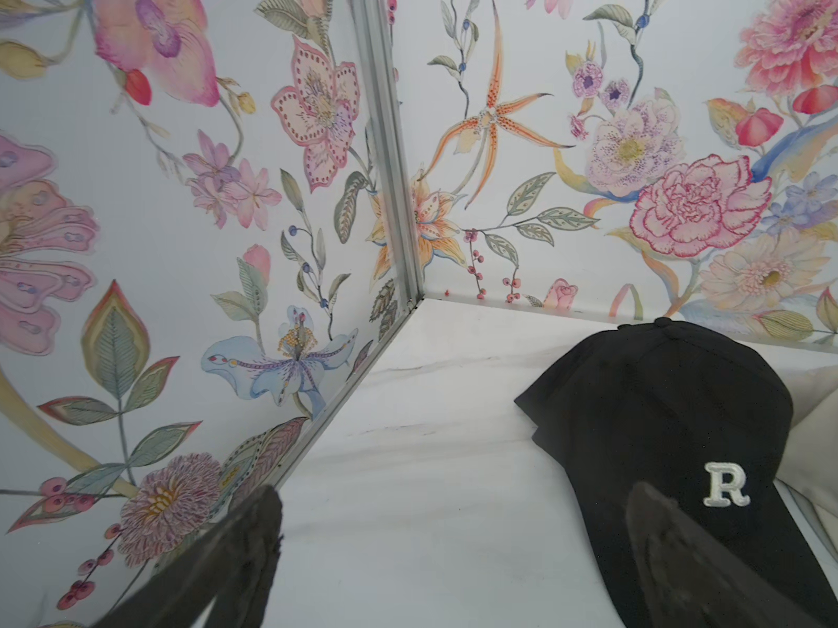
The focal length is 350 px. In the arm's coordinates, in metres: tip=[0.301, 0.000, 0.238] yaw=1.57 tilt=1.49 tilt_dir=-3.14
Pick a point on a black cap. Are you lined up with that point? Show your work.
Black cap: at (661, 400)
Spot straight below the gripper: below the picture
Error right in the picture ≈ 0.149 m
Error up in the picture ≈ 0.139 m
Picture right, in the arm's axes = (cos(yaw), sin(yaw)) = (cos(1.57), sin(1.57)) = (0.001, 1.000)
Picture up, in the arm's axes = (-sin(yaw), cos(yaw)) = (-1.000, 0.001)
Move = error right * picture right + error up * picture up = 0.149 * (0.001, 1.000) + 0.139 * (-1.000, 0.001) = (-0.139, 0.149) m
Goal = tip + move = (0.301, 0.000) + (-0.139, 0.149) = (0.162, 0.149) m
Distance to move = sqrt((-0.139)^2 + 0.149^2) = 0.204 m
Lined up (within 0.02 m)? 0.204 >= 0.02, so no
